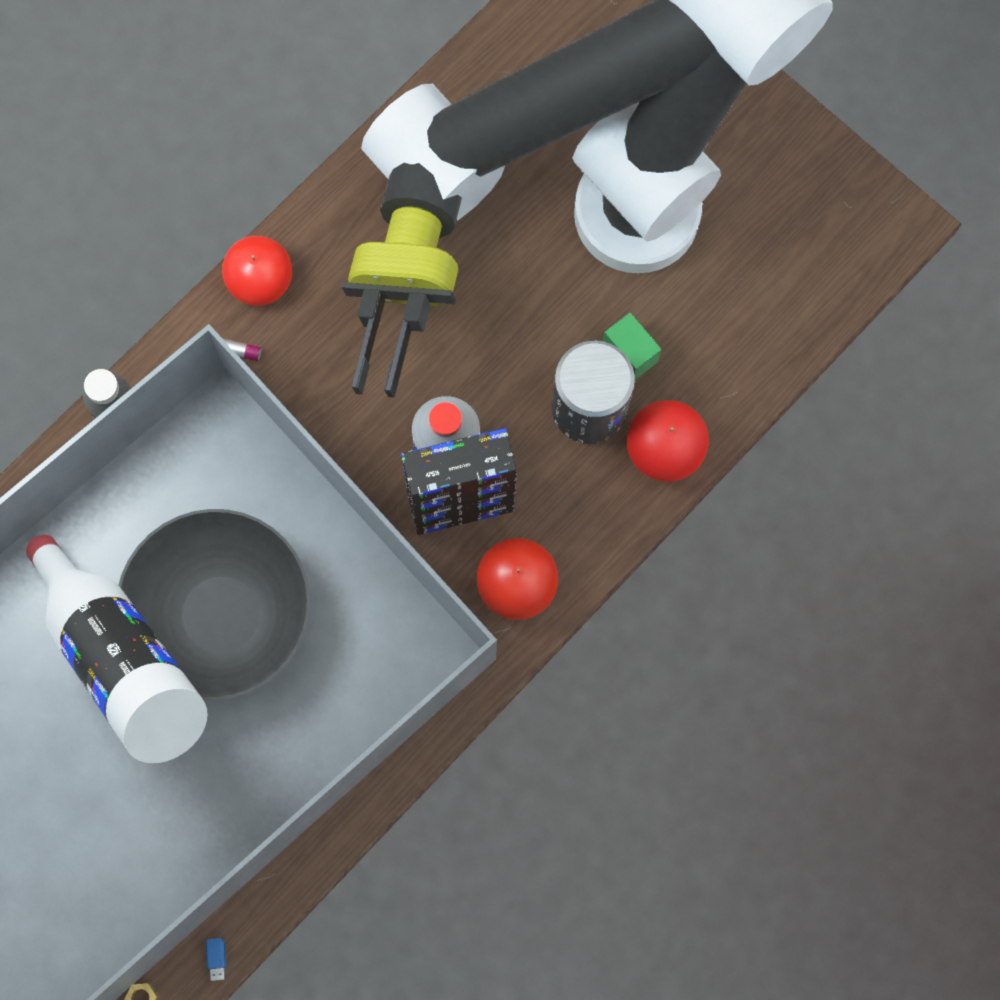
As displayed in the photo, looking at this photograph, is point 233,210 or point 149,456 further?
point 233,210

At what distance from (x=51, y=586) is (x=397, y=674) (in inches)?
13.15

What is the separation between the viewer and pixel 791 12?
5.542ft

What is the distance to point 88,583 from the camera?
184.9 cm

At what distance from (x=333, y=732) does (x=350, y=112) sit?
1.24m

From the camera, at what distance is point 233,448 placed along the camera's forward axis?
2.01 meters

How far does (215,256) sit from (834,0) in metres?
0.96

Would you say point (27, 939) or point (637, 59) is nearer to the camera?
point (637, 59)

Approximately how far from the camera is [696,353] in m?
2.04

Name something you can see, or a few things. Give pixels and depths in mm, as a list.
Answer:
- bowl (220, 598): 1970 mm
- can (592, 392): 1913 mm

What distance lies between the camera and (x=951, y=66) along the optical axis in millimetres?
2947

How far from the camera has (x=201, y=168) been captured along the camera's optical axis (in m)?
2.90

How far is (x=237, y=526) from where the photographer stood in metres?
1.95

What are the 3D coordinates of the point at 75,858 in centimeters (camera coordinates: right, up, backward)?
(-39.6, -33.5, -191.8)

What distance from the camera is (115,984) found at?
5.910ft

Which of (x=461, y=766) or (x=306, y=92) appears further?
(x=306, y=92)

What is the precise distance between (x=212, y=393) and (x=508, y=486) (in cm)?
33.2

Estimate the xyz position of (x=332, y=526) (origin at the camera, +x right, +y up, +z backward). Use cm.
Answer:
(-16.2, -2.6, -199.1)
